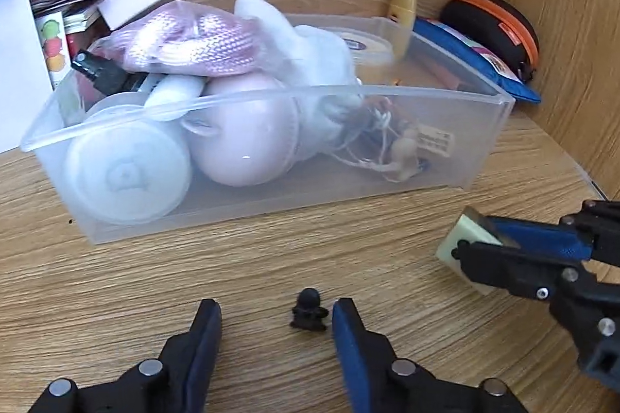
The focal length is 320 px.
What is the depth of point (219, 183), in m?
0.148
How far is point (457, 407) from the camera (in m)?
0.062
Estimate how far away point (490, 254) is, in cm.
10.6
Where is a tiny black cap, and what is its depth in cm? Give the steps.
Position in the image: (309, 303)
Edges: (307, 331), (314, 288)
Apparent span = √((314 - 307)² + (331 - 288)²) = 44 px
True span ≈ 1.9 cm
Depth = focal length · true span / apparent span = 320 · 1.9 / 44 = 13.8 cm
